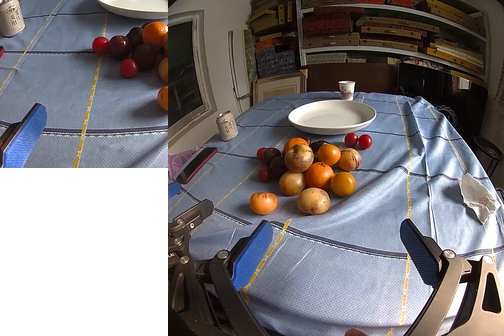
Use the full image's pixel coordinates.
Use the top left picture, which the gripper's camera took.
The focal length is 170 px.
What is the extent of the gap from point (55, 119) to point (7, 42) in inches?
10.21

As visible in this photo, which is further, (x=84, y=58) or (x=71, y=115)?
(x=84, y=58)

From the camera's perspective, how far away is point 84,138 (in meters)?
0.178

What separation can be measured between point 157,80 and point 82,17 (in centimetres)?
26.4

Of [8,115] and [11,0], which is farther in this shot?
[11,0]

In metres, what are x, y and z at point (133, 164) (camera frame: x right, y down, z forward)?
(0.043, 0.076, 0.144)

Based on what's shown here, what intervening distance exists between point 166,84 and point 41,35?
0.284 m

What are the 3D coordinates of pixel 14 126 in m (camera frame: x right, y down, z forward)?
(-0.040, 0.025, 0.091)

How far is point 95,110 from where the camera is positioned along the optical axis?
207 mm

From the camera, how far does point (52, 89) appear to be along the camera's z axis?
250 millimetres

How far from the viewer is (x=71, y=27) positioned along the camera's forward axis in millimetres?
379

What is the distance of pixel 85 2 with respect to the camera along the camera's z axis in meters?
0.476

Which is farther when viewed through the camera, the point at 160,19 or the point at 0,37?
the point at 0,37

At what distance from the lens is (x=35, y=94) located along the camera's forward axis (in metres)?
0.248

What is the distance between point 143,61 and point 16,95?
198 mm

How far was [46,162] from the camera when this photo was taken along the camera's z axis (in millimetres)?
164

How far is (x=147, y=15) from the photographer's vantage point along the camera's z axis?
322mm
